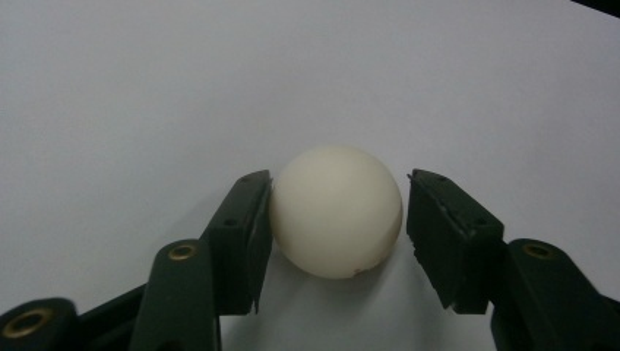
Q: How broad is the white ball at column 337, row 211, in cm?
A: I'd say 3.2 cm.
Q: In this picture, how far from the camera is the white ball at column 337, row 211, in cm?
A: 7.1 cm, roughly.
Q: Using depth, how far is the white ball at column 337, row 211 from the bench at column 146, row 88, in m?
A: 0.123 m
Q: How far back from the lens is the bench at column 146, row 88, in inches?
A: The bench at column 146, row 88 sits about 5.8 in away.
